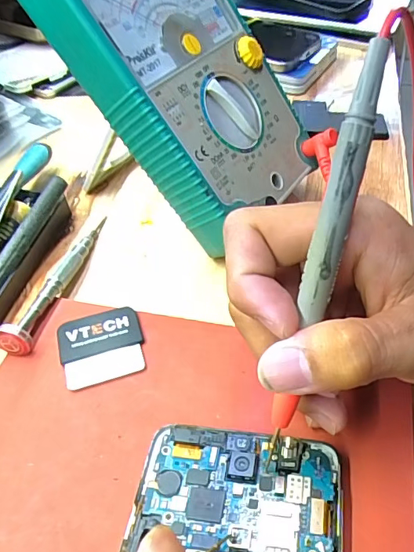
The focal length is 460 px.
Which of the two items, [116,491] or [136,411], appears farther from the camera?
[136,411]

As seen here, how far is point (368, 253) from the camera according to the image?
0.498 feet

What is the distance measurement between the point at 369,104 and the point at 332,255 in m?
0.045

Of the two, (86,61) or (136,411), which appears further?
(86,61)

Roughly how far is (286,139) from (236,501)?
0.214 metres

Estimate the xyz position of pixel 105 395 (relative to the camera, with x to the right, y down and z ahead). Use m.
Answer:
(-0.046, 0.055, 0.213)

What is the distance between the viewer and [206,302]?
0.286 m

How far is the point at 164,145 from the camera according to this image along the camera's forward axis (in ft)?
0.780

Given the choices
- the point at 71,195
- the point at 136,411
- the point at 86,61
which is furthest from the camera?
the point at 71,195

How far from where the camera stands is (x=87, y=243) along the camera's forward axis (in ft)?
0.952

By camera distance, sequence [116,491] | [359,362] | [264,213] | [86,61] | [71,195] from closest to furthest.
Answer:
[359,362] < [264,213] < [116,491] < [86,61] < [71,195]

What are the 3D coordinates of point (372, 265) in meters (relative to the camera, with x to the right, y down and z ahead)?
(0.057, -0.003, 0.153)

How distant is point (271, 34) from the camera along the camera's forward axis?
0.488m

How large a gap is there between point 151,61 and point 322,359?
179 mm

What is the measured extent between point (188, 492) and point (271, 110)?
0.220 m

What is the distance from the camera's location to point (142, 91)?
9.05 inches

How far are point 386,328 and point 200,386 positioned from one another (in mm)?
100

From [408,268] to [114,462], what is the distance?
139 mm

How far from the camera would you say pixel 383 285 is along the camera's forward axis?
0.510 feet

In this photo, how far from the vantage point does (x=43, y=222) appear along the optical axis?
0.283m

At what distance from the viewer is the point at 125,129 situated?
246 millimetres

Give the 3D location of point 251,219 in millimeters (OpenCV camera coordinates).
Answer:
(15, -18, 154)

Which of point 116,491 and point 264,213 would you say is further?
point 116,491
